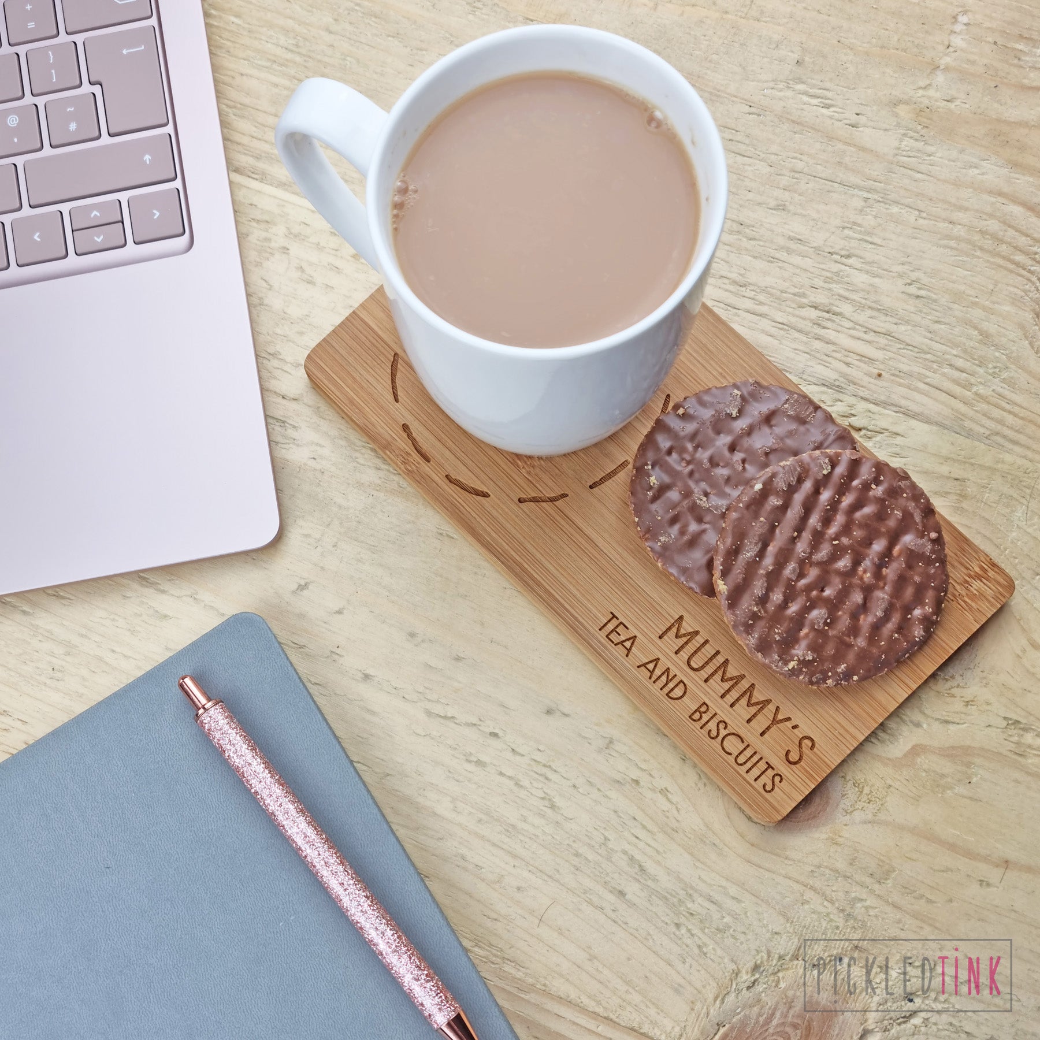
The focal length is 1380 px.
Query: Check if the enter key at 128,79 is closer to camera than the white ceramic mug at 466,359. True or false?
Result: false
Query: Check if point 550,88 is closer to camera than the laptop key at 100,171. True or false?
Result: true
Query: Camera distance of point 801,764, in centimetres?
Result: 41.9 centimetres
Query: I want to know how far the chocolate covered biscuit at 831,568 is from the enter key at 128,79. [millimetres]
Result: 264 millimetres
